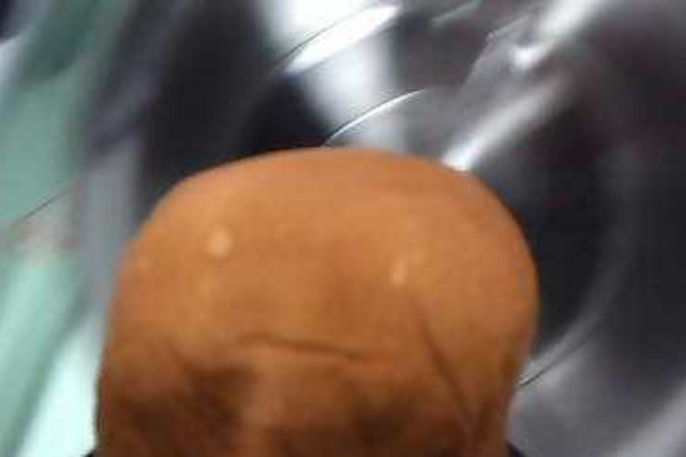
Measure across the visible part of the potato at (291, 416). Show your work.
True span ≈ 4.1 cm
Endpoints: (97, 416), (506, 416)
Span in pixels = 506 - 97 = 409 px
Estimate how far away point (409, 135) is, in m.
0.237
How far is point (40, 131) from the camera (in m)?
0.219
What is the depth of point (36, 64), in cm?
20.1
